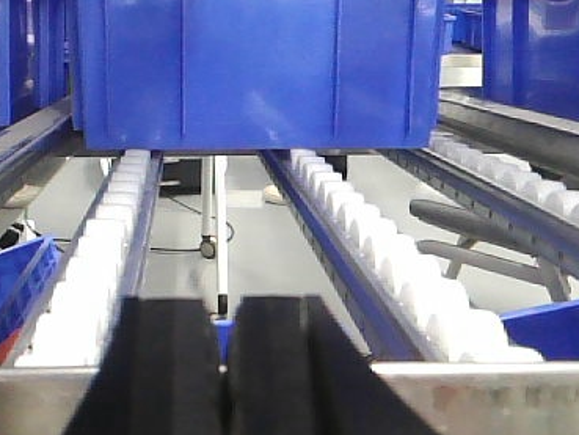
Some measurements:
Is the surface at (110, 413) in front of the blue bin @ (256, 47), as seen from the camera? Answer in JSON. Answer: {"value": true}
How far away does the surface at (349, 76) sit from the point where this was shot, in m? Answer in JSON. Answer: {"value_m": 0.686}
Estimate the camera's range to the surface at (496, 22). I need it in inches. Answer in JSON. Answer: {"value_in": 37.9}
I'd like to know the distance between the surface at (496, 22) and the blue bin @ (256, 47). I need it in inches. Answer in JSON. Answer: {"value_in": 16.4}
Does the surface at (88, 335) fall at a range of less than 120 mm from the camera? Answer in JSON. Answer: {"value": false}
